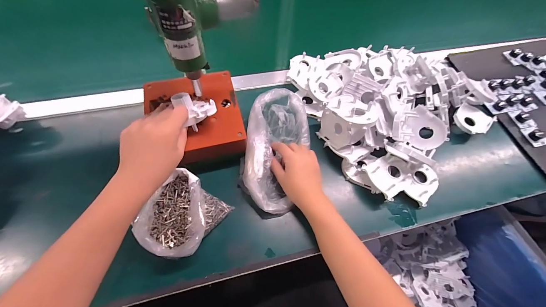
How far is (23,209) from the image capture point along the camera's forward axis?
0.38 meters

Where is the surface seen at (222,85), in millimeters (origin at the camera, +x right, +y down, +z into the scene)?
(-90, -123, 419)

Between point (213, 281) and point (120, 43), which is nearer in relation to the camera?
point (213, 281)

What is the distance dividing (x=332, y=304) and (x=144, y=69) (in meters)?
0.86

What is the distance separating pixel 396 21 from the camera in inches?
36.19

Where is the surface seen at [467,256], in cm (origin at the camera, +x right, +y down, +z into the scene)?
(53.4, 28.1, 63.8)

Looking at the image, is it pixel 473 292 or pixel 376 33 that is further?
pixel 376 33

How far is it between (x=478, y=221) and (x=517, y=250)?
0.09m

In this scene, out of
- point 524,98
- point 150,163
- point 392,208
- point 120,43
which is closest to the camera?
point 150,163

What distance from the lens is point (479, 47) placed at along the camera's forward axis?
23.78 inches

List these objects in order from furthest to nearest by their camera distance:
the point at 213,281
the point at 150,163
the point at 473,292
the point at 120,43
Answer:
the point at 120,43
the point at 473,292
the point at 213,281
the point at 150,163

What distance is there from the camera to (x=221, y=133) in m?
0.37

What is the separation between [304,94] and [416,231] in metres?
0.52

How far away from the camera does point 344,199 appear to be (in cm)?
40.7

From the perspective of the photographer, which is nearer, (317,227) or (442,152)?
(317,227)

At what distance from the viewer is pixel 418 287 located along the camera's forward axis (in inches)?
24.74

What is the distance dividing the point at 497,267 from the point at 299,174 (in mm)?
622

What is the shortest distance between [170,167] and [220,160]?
0.13 metres

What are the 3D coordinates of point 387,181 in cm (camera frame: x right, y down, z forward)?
(19.3, 4.8, 39.2)

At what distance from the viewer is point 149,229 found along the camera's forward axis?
32.4 cm

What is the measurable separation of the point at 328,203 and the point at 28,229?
0.48 meters

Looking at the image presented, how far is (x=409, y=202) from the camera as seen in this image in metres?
0.41

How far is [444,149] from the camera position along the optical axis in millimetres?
519
